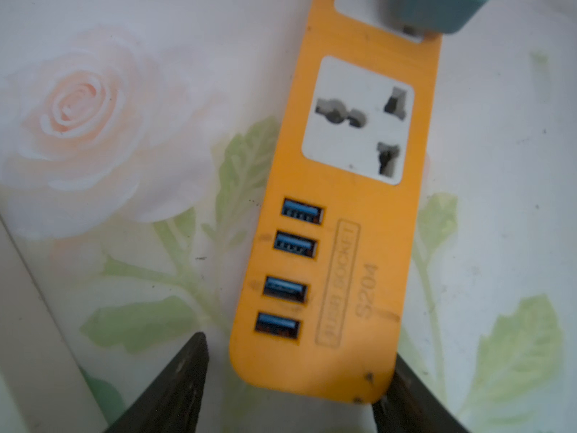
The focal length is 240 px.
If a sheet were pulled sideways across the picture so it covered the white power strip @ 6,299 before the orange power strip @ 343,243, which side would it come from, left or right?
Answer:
Left
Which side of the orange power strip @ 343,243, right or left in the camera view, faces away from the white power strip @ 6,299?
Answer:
Right
